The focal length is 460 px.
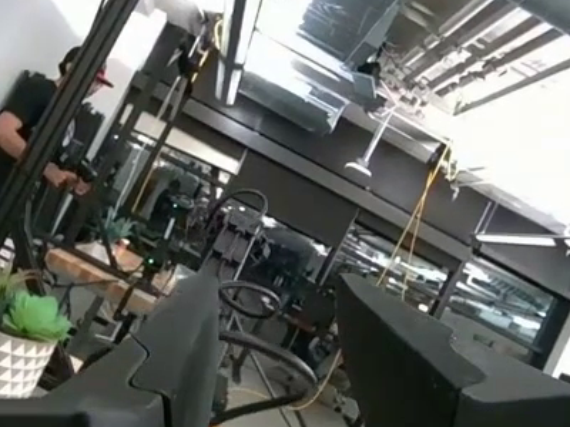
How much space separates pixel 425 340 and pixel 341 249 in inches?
189.67

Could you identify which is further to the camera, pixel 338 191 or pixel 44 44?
pixel 338 191

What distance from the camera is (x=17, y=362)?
54.5 centimetres

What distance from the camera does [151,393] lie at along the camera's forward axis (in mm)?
56

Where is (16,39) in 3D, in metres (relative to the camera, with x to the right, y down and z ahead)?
(-2.183, -1.423, 3.578)

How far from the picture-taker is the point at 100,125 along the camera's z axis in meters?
3.917

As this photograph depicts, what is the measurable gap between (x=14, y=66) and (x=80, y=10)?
0.813m

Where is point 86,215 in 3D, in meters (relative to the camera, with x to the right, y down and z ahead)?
(-0.853, 0.009, 1.917)

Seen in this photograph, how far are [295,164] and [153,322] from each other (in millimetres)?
4862

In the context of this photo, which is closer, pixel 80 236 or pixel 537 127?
pixel 80 236

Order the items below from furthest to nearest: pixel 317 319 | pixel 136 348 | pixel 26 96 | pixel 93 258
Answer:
pixel 317 319, pixel 26 96, pixel 93 258, pixel 136 348

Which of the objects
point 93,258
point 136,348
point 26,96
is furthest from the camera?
point 26,96

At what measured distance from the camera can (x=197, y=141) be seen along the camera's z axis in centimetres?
486.3

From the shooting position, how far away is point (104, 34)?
73.9 cm

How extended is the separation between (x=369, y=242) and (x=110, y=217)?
10.845ft

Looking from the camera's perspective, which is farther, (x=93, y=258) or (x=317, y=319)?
(x=317, y=319)

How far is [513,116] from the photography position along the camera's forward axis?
145.46 inches

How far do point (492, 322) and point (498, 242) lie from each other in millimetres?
818

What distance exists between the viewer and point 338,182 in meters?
4.921

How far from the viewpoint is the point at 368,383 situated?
0.087 metres

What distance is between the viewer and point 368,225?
16.058ft

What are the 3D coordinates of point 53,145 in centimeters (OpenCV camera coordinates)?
(-38.3, -11.2, 73.4)

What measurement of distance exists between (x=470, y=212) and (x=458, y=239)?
0.319m
